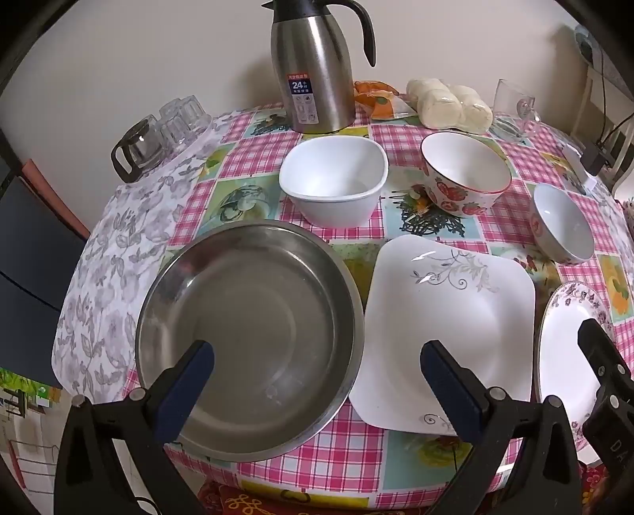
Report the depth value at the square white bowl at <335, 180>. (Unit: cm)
Roughly 29.2 cm.
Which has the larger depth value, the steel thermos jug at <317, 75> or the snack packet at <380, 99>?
The snack packet, it's more distant.
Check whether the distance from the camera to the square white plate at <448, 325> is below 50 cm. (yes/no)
Yes
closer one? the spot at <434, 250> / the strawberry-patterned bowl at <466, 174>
The spot at <434, 250> is in front.
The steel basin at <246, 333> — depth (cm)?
About 22.8 cm.
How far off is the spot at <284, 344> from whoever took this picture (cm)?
Close to 21.8 cm.
